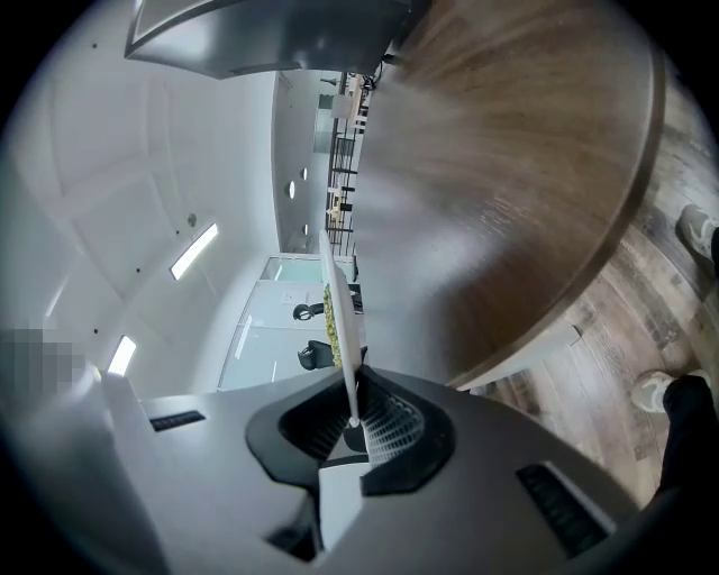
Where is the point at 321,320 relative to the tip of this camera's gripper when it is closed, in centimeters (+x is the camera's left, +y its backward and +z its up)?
(65.7, -278.3, -56.7)

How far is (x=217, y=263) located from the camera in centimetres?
309.0

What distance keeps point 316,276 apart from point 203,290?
7.857 feet

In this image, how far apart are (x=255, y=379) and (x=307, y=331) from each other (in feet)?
3.516

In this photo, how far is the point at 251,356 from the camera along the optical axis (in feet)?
7.274

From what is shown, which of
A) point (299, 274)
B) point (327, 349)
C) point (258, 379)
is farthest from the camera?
point (299, 274)

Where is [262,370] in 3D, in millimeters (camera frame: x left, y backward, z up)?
(1416, -2117, -1234)

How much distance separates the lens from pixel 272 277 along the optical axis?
11.667ft

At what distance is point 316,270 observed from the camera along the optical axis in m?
4.003

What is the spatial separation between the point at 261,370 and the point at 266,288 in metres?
1.696

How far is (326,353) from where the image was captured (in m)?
1.493

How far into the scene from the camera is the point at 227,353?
215.8cm

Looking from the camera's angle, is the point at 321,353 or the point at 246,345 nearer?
the point at 321,353

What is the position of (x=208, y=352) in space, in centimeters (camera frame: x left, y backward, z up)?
(243.3, -208.2, -107.6)

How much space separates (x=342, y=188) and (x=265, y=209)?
75.19 inches

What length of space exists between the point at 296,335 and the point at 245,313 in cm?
108.1

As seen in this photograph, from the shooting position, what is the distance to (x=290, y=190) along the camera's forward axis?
4475mm

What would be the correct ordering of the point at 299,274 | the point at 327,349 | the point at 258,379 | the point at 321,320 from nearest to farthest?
the point at 327,349
the point at 258,379
the point at 321,320
the point at 299,274

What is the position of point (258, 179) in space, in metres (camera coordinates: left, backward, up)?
(2.049, -2.817, 2.159)

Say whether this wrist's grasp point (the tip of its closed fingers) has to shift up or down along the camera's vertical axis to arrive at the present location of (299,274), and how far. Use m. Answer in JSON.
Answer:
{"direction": "up", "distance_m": 0.301}

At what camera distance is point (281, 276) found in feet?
11.977

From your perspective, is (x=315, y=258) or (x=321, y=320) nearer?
(x=321, y=320)

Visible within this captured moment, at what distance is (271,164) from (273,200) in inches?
29.68

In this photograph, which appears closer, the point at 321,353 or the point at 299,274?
the point at 321,353

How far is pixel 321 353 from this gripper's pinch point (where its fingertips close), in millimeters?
1559

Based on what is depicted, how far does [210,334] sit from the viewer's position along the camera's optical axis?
2303 mm
